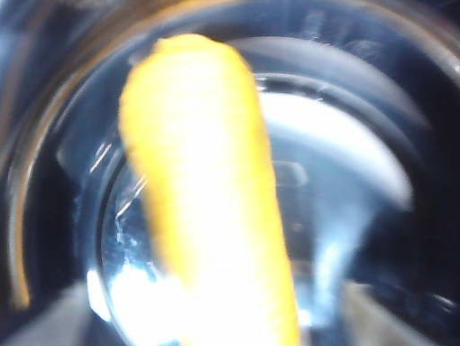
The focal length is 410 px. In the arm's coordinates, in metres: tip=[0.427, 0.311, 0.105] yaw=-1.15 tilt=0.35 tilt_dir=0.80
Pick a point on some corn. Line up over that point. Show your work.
Corn: at (211, 233)
Where the gripper would land: (226, 310)
Error right in the picture ≈ -0.003 m
Error up in the picture ≈ 0.024 m
Picture right, in the arm's axes = (cos(yaw), sin(yaw)) = (cos(-1.15), sin(-1.15)) = (0.408, -0.913)
Picture up, in the arm's axes = (-sin(yaw), cos(yaw)) = (0.913, 0.408)
Move = error right × picture right + error up × picture up = -0.003 × (0.408, -0.913) + 0.024 × (0.913, 0.408) = (0.021, 0.013) m
New position = tip + move = (0.427, 0.311) + (0.021, 0.013) = (0.448, 0.324) m
Length of the move = √(0.021² + 0.013²) = 0.025 m
Lined up before moving (within 0.02 m)? 0.025 ≥ 0.02, so no
